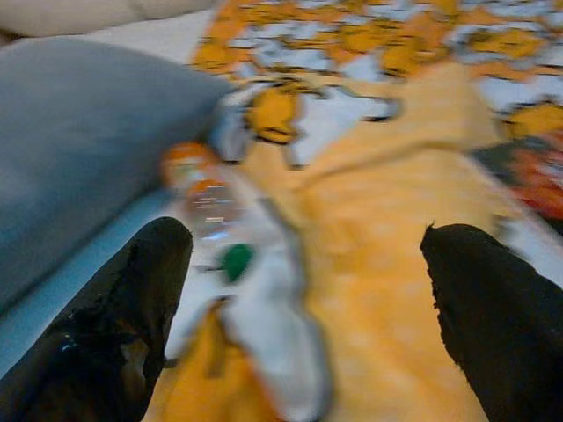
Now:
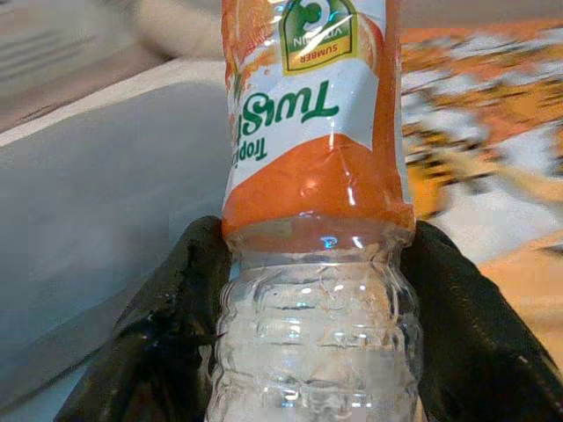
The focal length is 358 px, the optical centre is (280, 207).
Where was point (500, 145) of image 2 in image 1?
[341, 70]
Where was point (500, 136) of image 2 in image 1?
[342, 64]
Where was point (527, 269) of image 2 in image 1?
[353, 137]
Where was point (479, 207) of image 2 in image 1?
[323, 108]
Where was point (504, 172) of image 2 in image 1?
[340, 83]
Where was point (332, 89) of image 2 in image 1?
out of view
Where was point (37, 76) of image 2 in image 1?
out of view
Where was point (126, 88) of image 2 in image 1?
out of view
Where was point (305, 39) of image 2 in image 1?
out of view
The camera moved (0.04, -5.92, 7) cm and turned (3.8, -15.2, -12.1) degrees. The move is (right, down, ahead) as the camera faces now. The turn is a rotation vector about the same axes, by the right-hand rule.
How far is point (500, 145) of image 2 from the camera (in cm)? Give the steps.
In image 1: (341, 70)
Lens distortion: small
Without the rotation = (341, 70) rotated by (-3.8, 15.2, 12.1) degrees = (471, 112)
Parallax in y = 112 − 145 = -33 px
Pixels from centre = 112 − 207 = -95 px
Depth = (focal length × move down − pixels from centre × move ahead) / parallax = (358 × (-5.92) − (-95) × 7) / (-33) = (-2119.36 − (-665)) / (-33) = -1454.36 / (-33) = 44.1 cm
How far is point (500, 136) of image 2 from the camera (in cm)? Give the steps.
In image 1: (342, 64)
Lens distortion: small
Without the rotation = (342, 64) rotated by (-3.8, 15.2, 12.1) degrees = (473, 106)
Parallax in y = 106 − 136 = -30 px
Pixels from centre = 106 − 207 = -101 px
Depth = (focal length × move down − pixels from centre × move ahead) / parallax = (358 × (-5.92) − (-101) × 7) / (-30) = (-2119.36 − (-707)) / (-30) = -1412.36 / (-30) = 47.1 cm
